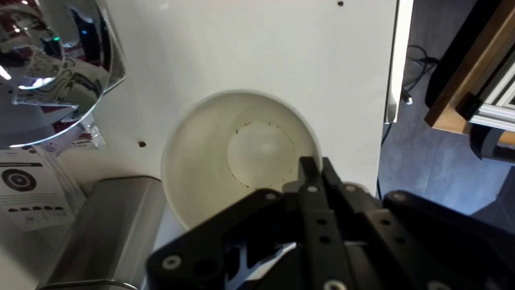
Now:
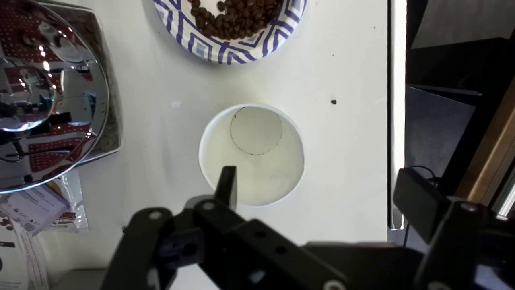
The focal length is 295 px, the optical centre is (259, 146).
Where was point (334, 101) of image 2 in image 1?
[340, 3]
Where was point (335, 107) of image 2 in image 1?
[342, 9]
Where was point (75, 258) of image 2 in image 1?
[100, 170]
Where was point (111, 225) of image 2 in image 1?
[127, 140]
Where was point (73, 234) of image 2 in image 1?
[94, 151]
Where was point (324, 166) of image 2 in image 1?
[327, 72]
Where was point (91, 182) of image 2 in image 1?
[98, 103]
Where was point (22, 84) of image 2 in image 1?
[17, 30]
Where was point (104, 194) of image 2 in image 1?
[113, 114]
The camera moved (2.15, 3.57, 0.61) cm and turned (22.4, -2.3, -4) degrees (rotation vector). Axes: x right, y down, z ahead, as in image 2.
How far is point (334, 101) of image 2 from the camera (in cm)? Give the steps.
Same point in image 1: (340, 3)
Lens distortion: small
Without the rotation = (340, 3) rotated by (-22.4, 2.3, 4) degrees = (350, 133)
Disparity in y = 133 - 101 = 32 px
Pixels from centre = 133 - 146 = -13 px
Depth = (focal length * move down - pixels from centre * move ahead) / disparity = (295 * 3.57 - (-13) * 0.61) / 32 = (1053.15 - (-7.93)) / 32 = 1061.08 / 32 = 33.2 cm
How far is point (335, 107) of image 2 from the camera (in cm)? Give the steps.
Same point in image 1: (342, 9)
Lens distortion: small
Without the rotation = (342, 9) rotated by (-22.4, 2.3, 4) degrees = (352, 138)
Disparity in y = 138 - 107 = 31 px
Pixels from centre = 138 - 146 = -8 px
Depth = (focal length * move down - pixels from centre * move ahead) / disparity = (295 * 3.57 - (-8) * 0.61) / 31 = (1053.15 - (-4.88)) / 31 = 1058.03 / 31 = 34.1 cm
